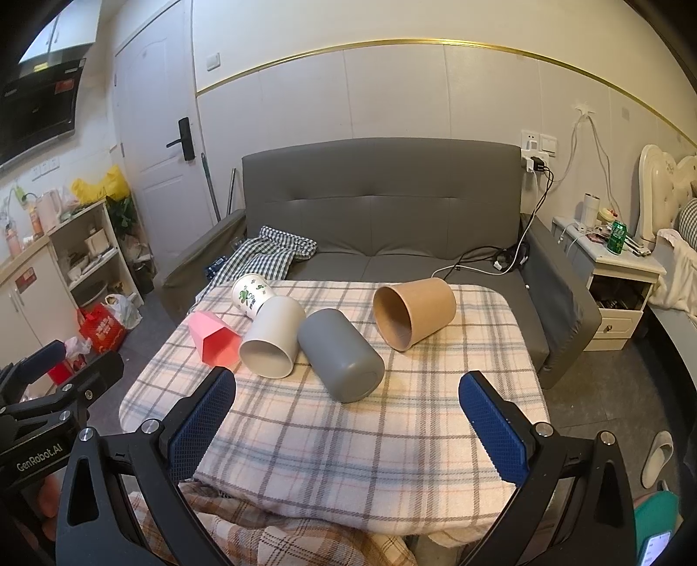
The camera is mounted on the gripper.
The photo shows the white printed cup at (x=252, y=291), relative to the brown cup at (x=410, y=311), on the left.
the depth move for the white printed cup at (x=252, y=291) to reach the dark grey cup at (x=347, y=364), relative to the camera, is closer
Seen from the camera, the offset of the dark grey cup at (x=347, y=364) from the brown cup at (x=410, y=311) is 7.3 cm left, 5.1 cm down and 4.1 cm back.
